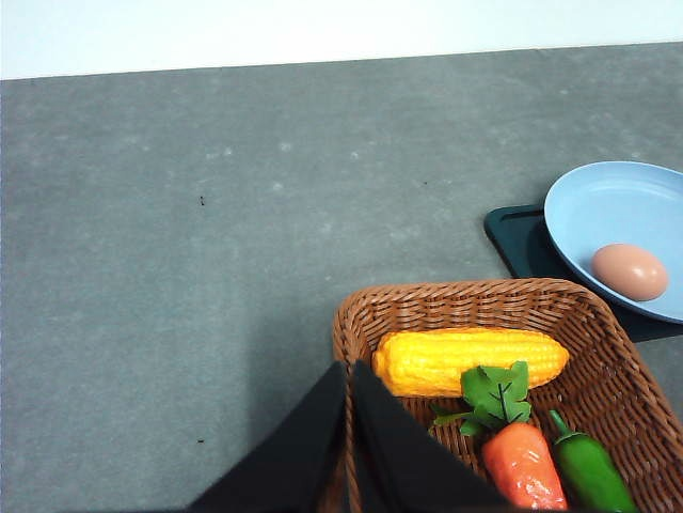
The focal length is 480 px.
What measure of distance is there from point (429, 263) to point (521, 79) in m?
0.416

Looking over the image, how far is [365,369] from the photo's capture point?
121mm

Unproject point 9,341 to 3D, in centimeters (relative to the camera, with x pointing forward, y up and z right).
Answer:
(38.2, -6.7, -27.2)

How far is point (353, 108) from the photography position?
64.9 centimetres

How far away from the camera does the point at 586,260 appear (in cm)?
46.4

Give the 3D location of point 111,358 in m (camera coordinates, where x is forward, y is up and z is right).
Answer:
(0.377, -0.079, -0.188)

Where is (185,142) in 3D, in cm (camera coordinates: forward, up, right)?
(57.7, 13.4, -20.2)

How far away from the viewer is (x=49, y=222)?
473 mm

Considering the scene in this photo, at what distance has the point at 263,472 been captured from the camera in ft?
0.249

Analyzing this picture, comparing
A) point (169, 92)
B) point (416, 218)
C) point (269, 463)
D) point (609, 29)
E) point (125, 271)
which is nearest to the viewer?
point (269, 463)

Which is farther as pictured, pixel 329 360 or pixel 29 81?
pixel 29 81

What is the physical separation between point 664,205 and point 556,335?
261mm

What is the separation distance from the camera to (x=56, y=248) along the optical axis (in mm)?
451

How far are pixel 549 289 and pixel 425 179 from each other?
0.228 meters

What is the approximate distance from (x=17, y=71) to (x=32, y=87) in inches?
1.28

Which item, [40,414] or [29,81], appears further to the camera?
[29,81]

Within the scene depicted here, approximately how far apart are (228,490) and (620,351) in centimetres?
32.3

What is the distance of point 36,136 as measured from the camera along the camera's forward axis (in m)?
0.571

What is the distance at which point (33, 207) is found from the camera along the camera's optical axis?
486mm

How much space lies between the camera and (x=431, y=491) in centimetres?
7.1

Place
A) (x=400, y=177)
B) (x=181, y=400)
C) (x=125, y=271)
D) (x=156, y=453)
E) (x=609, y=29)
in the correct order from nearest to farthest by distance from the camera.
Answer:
(x=156, y=453) < (x=181, y=400) < (x=125, y=271) < (x=400, y=177) < (x=609, y=29)

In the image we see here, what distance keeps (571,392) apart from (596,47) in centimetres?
69.0

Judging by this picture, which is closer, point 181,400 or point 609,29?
point 181,400
